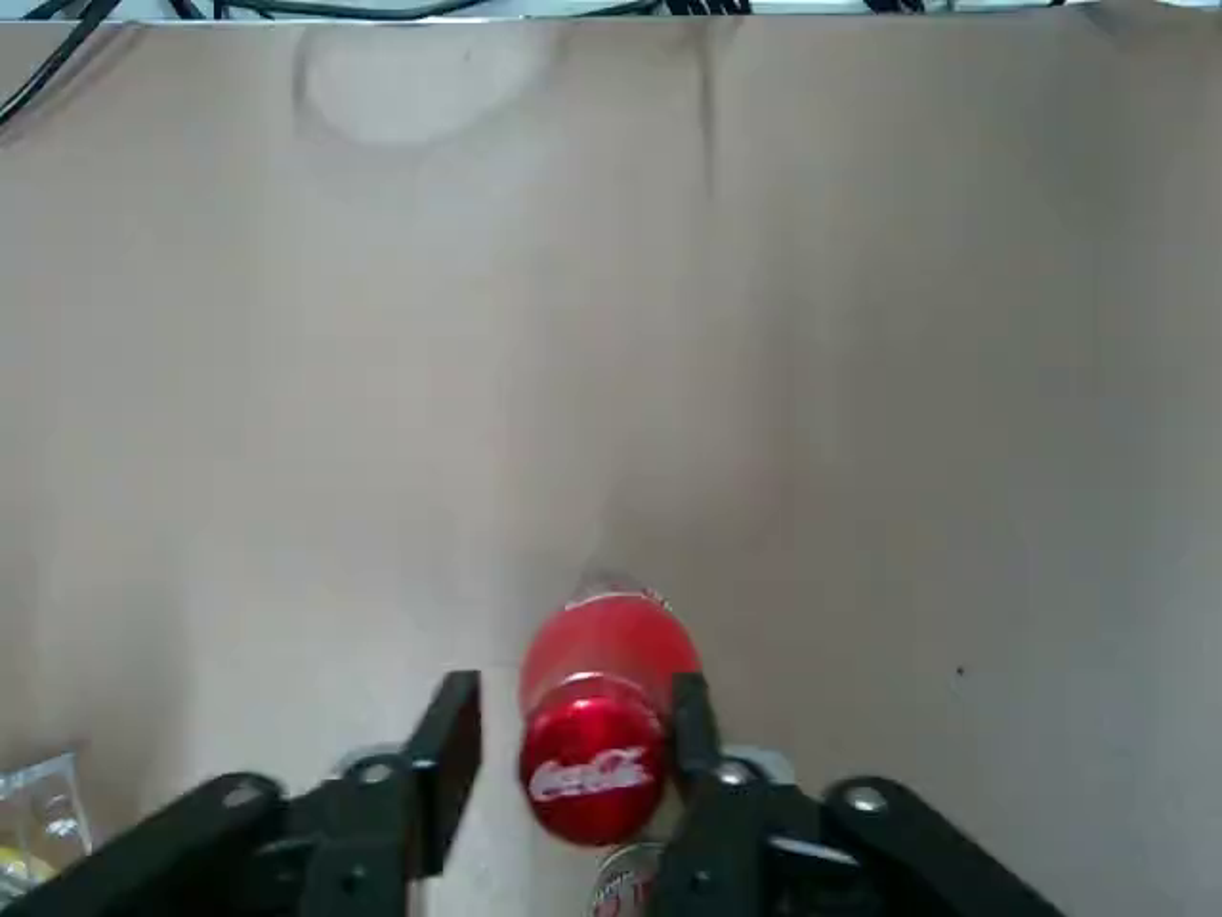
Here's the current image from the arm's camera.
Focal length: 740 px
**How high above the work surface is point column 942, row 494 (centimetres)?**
0.0

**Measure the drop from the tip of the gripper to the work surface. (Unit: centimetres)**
15.9

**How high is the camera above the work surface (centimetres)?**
31.9

